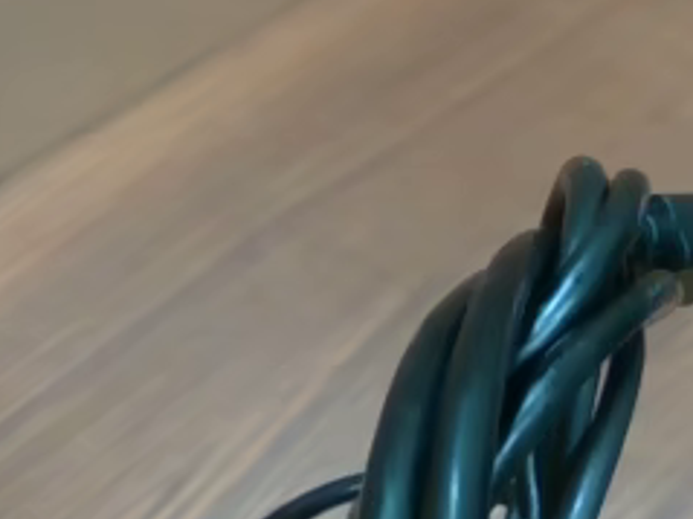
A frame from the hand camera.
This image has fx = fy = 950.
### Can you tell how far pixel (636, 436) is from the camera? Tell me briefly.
Pixel (636, 436) is at a depth of 436 mm.

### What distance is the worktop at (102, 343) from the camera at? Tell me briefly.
The worktop at (102, 343) sits 520 mm from the camera.

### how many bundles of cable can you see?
just one

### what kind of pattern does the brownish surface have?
it has streaky, wood-like grain running diagonally.

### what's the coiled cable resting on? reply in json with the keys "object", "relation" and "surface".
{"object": "coiled cable", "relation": "on", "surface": "wood-grain surface"}

